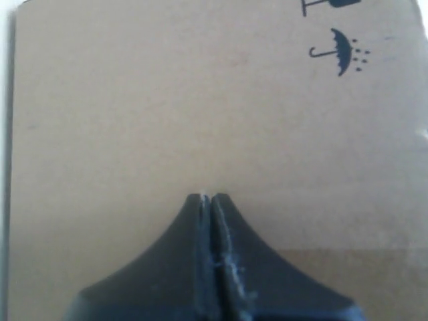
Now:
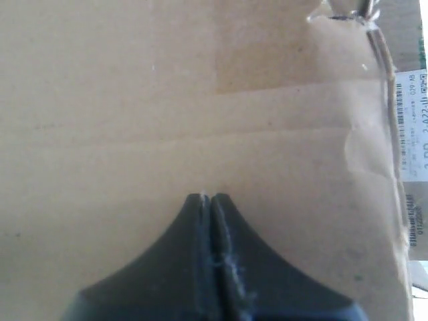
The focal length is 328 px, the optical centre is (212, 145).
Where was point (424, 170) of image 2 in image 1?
out of view
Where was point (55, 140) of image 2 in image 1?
out of view
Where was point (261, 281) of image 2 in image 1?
on the gripper
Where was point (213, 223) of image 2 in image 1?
on the gripper
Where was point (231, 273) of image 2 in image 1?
on the gripper
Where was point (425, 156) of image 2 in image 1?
out of view
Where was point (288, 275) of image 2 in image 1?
on the gripper
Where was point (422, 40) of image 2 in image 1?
out of view
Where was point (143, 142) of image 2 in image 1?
out of view
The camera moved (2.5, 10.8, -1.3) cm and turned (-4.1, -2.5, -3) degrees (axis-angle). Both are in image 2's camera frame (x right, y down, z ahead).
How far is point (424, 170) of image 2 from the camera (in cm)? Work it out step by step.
Match in image 1: out of view, so can't triangulate
Depth ~ 29.6 cm
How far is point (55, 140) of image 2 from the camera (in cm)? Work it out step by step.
Match in image 1: out of view, so can't triangulate
Depth ~ 17.5 cm
